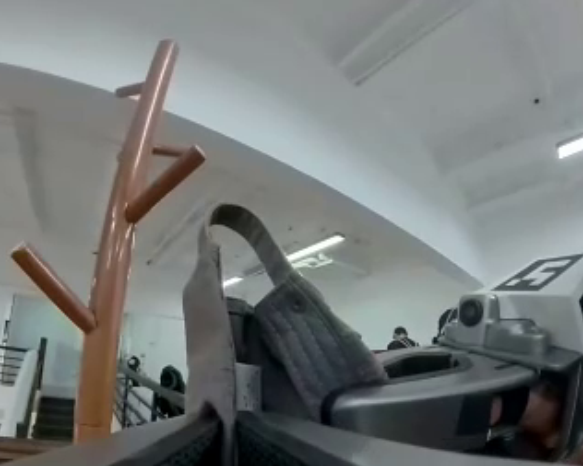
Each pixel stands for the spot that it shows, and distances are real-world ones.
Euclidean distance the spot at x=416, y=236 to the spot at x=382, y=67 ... 129 centimetres
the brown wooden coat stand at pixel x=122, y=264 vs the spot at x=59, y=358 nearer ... The brown wooden coat stand at pixel x=122, y=264
